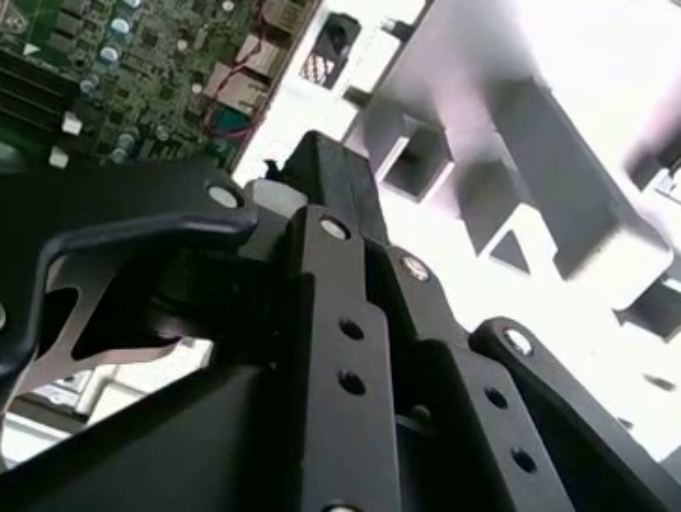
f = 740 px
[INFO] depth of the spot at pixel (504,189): 38.2 cm
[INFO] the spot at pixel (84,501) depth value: 6.2 cm
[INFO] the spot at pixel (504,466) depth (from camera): 8.4 cm
